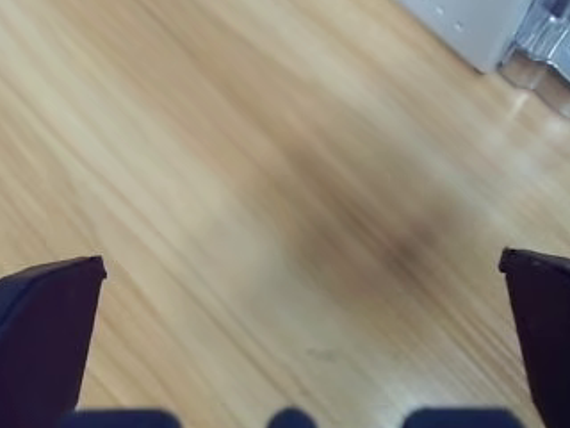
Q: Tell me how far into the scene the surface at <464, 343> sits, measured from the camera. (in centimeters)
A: 24 cm
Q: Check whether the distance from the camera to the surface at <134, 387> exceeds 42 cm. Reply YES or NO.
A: NO
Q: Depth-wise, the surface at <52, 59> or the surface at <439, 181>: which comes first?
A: the surface at <439, 181>
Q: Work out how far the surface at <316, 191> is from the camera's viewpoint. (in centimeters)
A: 27 cm
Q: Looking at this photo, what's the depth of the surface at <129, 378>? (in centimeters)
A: 26 cm
